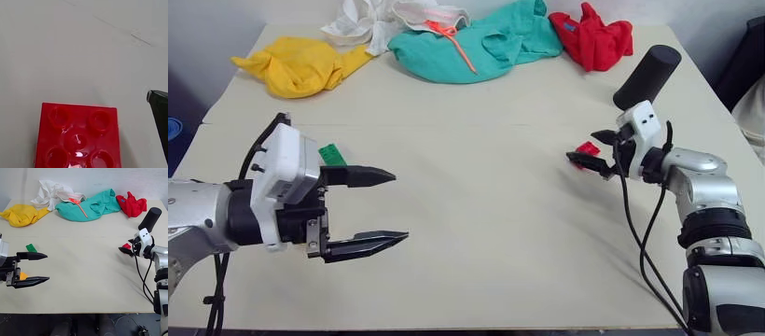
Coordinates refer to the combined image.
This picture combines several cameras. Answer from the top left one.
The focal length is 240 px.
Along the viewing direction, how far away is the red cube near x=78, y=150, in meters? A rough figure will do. 0.09 m from the camera.
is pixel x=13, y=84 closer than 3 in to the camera no
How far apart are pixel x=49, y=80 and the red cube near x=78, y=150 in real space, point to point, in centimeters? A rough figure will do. Roughly 6 cm.
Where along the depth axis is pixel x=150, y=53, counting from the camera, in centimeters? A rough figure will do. Somewhere near 16 cm.
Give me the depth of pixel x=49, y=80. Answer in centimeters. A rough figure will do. Somewhere near 14 cm.
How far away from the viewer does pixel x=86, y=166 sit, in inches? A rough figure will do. 3 in.
